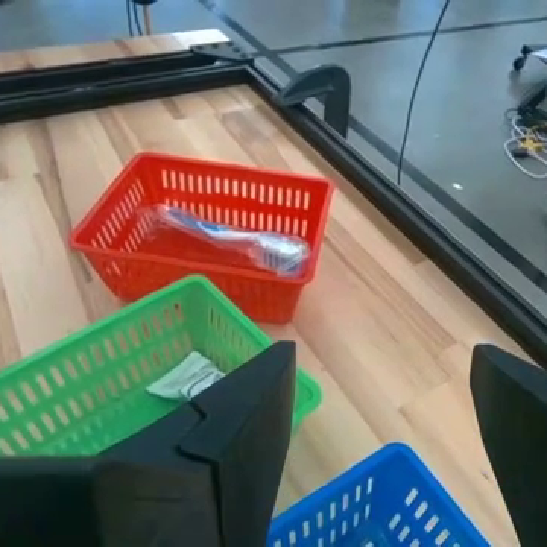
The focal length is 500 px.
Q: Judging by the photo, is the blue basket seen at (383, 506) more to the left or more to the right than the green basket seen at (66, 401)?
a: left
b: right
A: b
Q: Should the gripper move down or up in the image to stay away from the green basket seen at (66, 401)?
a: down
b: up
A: b
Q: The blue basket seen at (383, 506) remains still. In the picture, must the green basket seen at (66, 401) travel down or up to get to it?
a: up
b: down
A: b
